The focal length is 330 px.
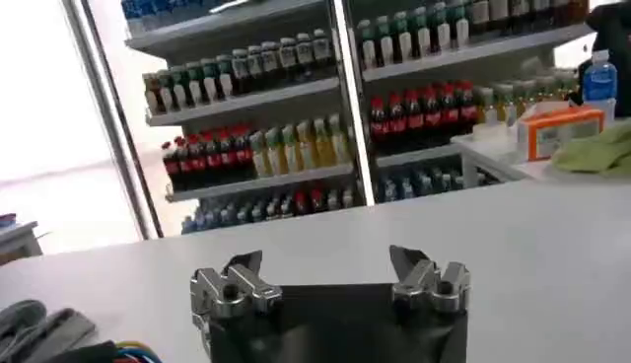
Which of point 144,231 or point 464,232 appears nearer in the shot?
point 464,232

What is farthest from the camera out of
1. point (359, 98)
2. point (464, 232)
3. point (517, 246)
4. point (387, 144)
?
point (387, 144)

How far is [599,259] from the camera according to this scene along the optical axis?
0.362 m

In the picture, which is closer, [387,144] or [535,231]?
[535,231]

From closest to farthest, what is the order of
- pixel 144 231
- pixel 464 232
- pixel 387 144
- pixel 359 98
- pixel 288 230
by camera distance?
pixel 464 232, pixel 288 230, pixel 359 98, pixel 387 144, pixel 144 231

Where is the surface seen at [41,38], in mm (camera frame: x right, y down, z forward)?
(-1712, -917, 1998)

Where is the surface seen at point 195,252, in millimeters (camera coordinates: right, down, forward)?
(-232, 121, 612)

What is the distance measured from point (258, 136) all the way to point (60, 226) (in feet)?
6.537

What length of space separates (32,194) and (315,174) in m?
2.308

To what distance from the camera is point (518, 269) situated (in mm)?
373

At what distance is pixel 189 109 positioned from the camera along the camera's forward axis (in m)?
1.420

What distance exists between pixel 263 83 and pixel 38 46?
1.674 m

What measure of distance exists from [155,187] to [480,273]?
2229 mm

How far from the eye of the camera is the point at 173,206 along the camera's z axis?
2.209 meters

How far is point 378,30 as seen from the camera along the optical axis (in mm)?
1307

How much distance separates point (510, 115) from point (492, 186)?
82.3 centimetres

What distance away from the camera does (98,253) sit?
713 millimetres

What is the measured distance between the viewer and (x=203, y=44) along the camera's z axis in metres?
1.612

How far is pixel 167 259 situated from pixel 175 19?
1.244 metres

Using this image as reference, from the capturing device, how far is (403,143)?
138.2cm

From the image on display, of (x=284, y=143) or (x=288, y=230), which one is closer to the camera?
(x=288, y=230)

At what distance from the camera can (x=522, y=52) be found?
4.944ft

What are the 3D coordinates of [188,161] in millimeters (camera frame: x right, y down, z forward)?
(-594, -120, 1484)
